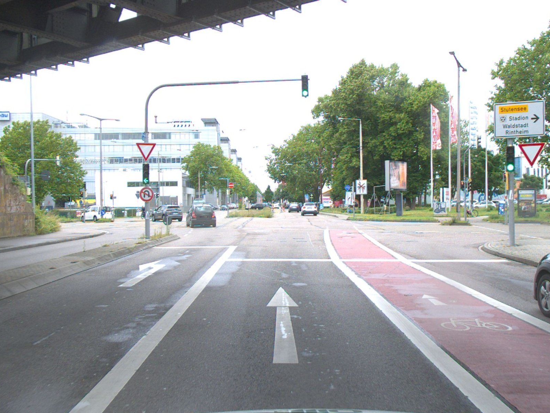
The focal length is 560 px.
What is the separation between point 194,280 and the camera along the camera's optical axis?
11.7m

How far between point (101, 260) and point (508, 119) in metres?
13.4

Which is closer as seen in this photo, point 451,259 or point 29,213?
point 451,259

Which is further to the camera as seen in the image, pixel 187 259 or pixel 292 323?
pixel 187 259

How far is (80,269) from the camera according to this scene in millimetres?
12942

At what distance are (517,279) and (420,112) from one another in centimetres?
6948

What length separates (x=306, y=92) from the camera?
22.1 meters

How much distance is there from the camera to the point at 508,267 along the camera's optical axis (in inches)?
542

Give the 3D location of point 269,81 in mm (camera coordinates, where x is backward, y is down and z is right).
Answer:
(-22556, -4854, -223)

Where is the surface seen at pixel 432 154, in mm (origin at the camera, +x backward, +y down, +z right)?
(-76138, -6814, 21726)

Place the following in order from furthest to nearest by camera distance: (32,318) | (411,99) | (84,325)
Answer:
(411,99), (32,318), (84,325)

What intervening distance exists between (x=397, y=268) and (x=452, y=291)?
3.45m

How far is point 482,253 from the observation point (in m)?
17.5

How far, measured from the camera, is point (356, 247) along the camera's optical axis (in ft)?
65.5

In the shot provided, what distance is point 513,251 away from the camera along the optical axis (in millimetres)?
16501

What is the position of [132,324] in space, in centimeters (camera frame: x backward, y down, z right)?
(-743, 150, -189)

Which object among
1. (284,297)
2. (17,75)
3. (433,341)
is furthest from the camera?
(17,75)

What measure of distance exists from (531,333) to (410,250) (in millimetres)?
11907

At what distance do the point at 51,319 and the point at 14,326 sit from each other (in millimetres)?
502

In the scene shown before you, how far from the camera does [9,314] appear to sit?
325 inches

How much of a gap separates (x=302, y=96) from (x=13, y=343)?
56.3 feet

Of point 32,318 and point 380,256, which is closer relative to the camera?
point 32,318

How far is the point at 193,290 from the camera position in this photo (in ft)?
33.3
